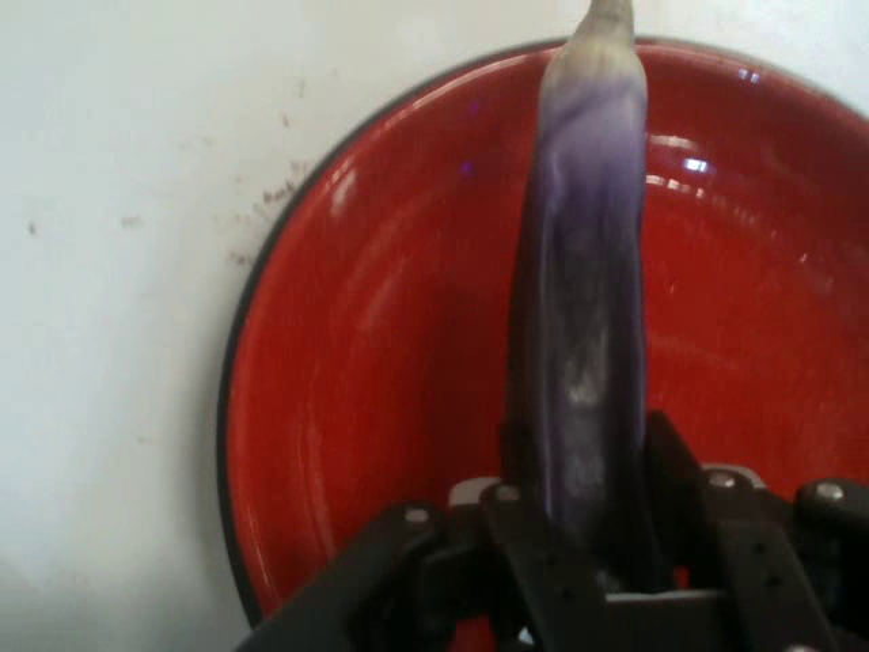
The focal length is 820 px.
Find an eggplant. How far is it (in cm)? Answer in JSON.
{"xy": [575, 417], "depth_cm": 17.0}
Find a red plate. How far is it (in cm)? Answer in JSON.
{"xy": [363, 374], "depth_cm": 25.6}
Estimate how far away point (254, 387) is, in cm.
22.4
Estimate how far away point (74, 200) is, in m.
0.269
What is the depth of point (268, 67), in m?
0.290
